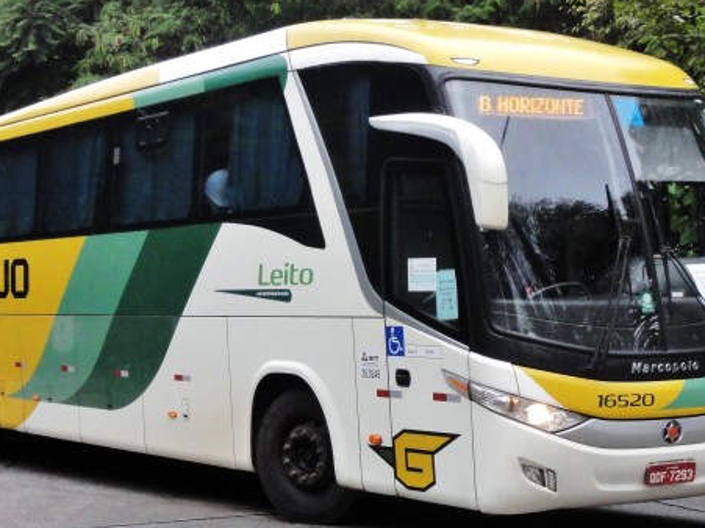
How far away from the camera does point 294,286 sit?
34.2 ft

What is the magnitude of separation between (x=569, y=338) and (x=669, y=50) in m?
8.34

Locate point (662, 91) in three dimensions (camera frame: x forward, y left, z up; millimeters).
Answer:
(9954, -2081, 1161)

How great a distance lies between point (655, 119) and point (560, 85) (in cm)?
76

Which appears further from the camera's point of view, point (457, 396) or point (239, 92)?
point (239, 92)

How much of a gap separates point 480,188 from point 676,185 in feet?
6.35

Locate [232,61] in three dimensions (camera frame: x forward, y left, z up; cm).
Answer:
(1130, 92, 155)

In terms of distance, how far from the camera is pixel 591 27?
58.6 feet

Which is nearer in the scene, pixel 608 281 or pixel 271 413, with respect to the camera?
pixel 608 281

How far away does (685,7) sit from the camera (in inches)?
640

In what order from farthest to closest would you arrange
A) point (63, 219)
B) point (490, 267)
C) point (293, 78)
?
point (63, 219)
point (293, 78)
point (490, 267)

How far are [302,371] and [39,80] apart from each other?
19.2 metres

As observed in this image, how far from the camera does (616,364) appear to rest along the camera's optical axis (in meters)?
8.91

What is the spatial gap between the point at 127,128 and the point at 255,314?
2.69 metres

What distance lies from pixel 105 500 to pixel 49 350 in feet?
7.39

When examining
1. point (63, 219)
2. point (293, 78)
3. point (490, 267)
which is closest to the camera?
point (490, 267)

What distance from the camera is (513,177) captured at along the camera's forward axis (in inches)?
357

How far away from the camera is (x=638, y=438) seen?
8.97 meters

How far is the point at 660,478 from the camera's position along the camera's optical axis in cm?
904

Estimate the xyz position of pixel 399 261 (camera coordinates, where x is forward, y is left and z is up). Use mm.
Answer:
(9480, -300, 15)

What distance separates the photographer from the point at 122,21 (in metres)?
24.7

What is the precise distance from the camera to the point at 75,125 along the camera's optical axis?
13.6m

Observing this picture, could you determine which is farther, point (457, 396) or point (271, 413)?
point (271, 413)
